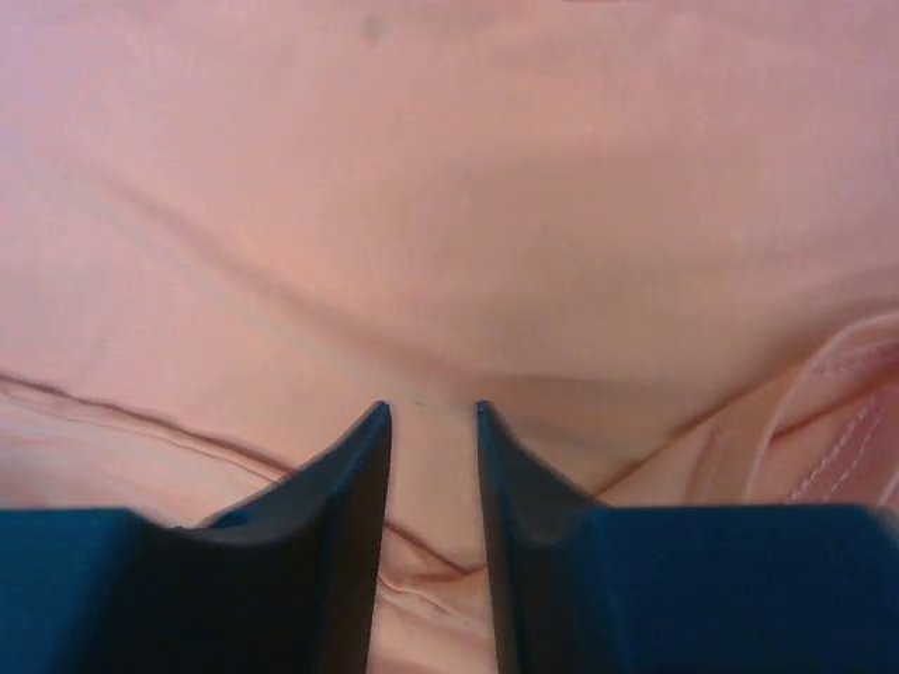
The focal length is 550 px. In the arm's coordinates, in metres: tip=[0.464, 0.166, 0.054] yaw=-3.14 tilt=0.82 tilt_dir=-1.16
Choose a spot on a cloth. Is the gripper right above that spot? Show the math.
Cloth: pixel (604, 218)
Going straight down, the gripper lands at: (477, 386)
Error right in the picture ≈ 0.040 m
Error up in the picture ≈ 0.052 m
Picture right, in the arm's axes = (cos(yaw), sin(yaw)) = (cos(-3.14), sin(-3.14)) = (-1.000, -0.002)
Picture up, in the arm's axes = (-sin(yaw), cos(yaw)) = (0.002, -1.000)
Move = error right × picture right + error up × picture up = 0.040 × (-1.000, -0.002) + 0.052 × (0.002, -1.000) = (-0.040, -0.052) m
Goal = tip + move = (0.464, 0.166) + (-0.040, -0.052) = (0.424, 0.114) m
Distance to move = √((-0.040)² + (-0.052)²) = 0.066 m
Lined up (within 0.02 m)? 0.066 ≥ 0.02, so no
